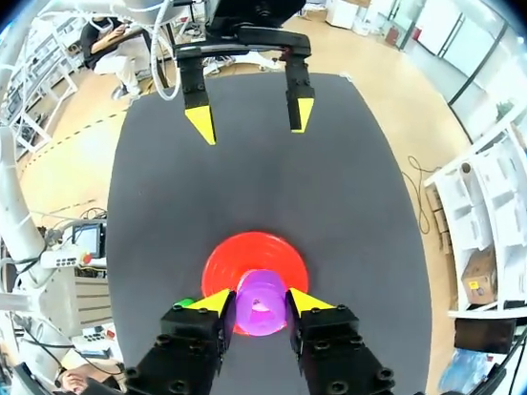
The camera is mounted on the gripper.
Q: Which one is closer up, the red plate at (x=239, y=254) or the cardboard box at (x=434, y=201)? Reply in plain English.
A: The red plate sits closer.
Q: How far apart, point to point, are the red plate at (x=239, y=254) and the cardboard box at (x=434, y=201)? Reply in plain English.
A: They're about 163.9 cm apart.
